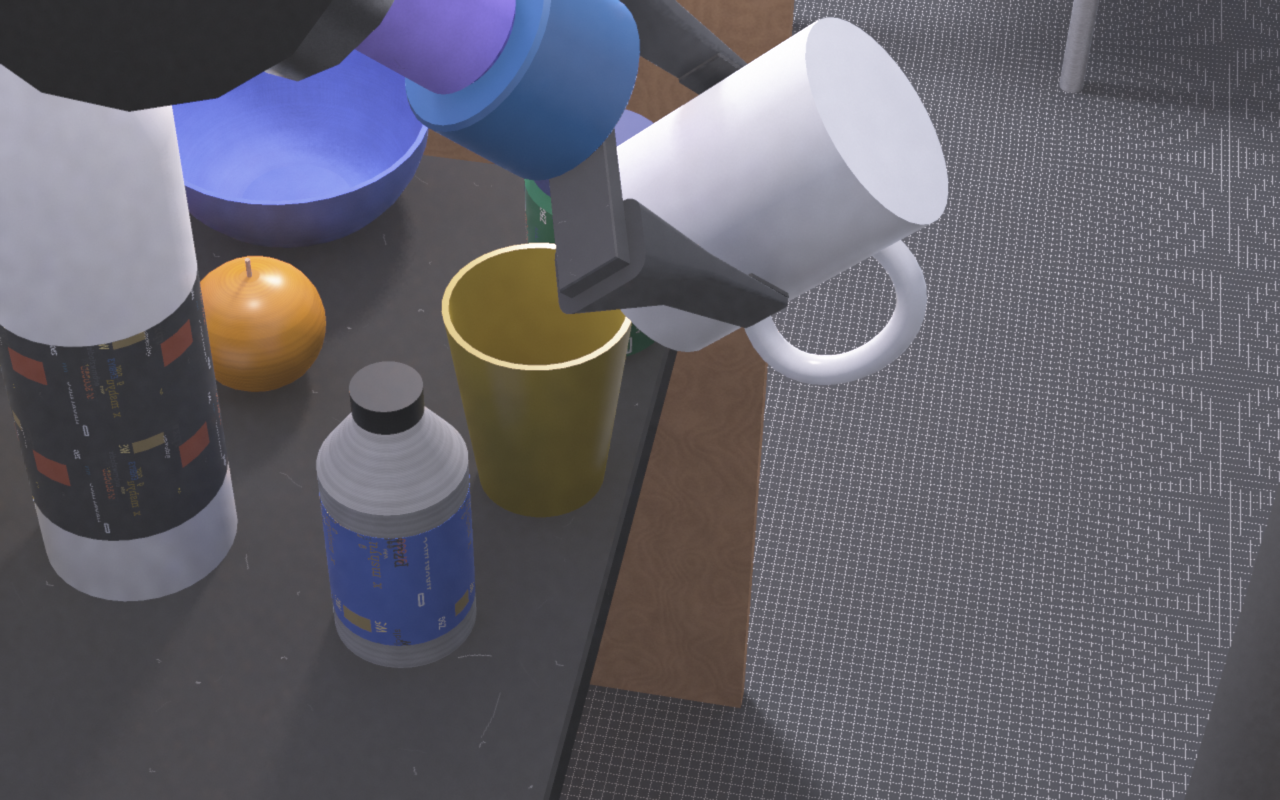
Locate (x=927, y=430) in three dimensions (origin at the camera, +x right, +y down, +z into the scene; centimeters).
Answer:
(28.3, 3.0, 221.6)

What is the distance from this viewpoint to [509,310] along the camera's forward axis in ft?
3.443

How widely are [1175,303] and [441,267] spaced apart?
1.351m

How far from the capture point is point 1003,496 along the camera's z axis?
7.062 feet

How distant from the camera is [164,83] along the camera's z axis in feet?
1.801

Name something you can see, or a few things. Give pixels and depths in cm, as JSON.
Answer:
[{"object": "mug", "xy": [797, 188], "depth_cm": 68.4}, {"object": "bowl", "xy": [300, 154], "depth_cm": 124.5}]

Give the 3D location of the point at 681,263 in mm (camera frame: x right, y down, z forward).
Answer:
(12, -39, 647)

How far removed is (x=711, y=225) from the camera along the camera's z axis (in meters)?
0.701

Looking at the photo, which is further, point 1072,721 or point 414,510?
point 1072,721

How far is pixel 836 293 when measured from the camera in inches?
93.06

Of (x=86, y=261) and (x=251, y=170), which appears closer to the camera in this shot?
(x=86, y=261)

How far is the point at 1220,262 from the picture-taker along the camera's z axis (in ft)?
7.905

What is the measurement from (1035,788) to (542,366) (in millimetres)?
1060

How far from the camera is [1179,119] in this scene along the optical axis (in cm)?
259.4

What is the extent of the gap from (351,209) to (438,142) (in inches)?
18.03

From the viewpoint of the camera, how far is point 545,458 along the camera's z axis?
1.021m

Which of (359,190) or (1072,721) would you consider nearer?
(359,190)

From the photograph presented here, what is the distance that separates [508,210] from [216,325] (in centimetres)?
20.8
